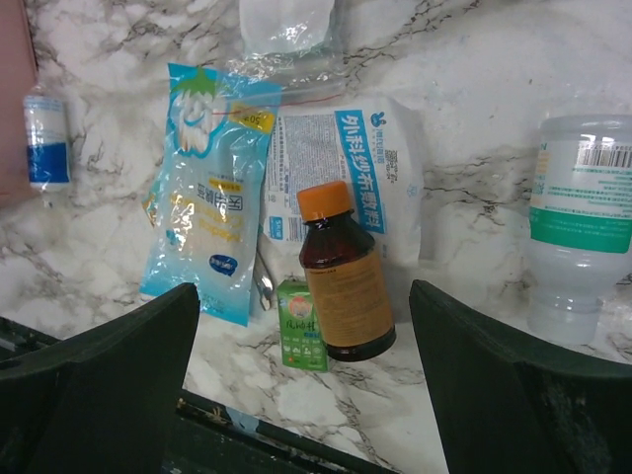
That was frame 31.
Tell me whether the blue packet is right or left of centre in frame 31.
left
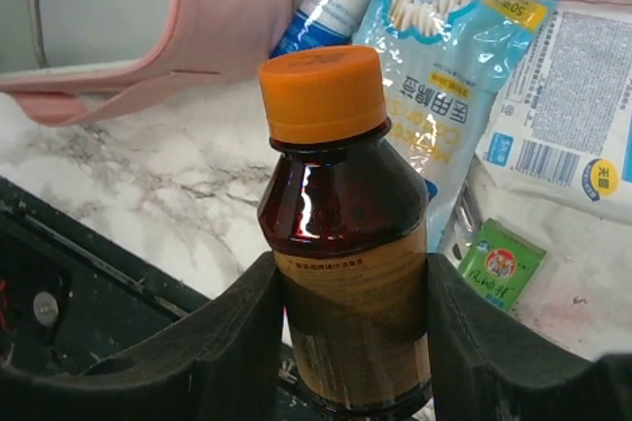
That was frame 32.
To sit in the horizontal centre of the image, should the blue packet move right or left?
left
